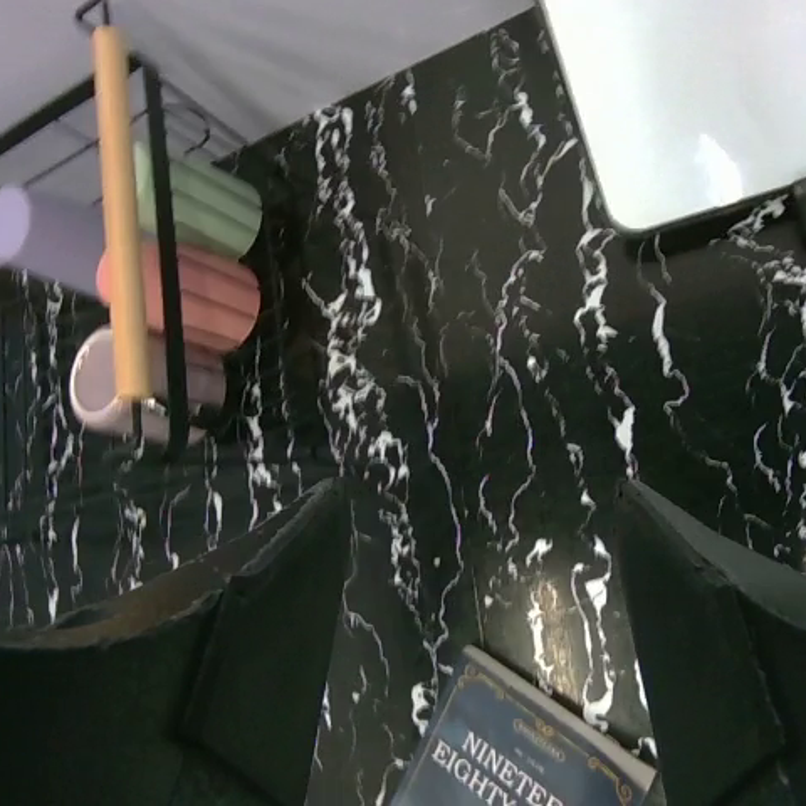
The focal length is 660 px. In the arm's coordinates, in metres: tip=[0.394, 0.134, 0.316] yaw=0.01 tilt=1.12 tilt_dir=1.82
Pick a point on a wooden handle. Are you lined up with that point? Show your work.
Wooden handle: pixel (111, 54)
Spot straight below the gripper: (690, 524)
Gap right in the image: about -0.305 m
Gap up in the image: about 0.294 m
Image right, in the arm's axes = (cos(yaw), sin(yaw)) = (cos(0.01), sin(0.01)) = (1.000, 0.010)
Image up, in the arm's axes = (-sin(yaw), cos(yaw)) = (-0.010, 1.000)
Move = gap right * image right + gap up * image up = -0.305 * (1.000, 0.010) + 0.294 * (-0.010, 1.000) = (-0.308, 0.291) m
Goal = tip + move = (0.394, 0.134) + (-0.308, 0.291) = (0.086, 0.425) m
Distance to move = sqrt((-0.308)^2 + 0.291^2) = 0.424 m
Lined up (within 0.02 m)? 0.424 >= 0.02, so no
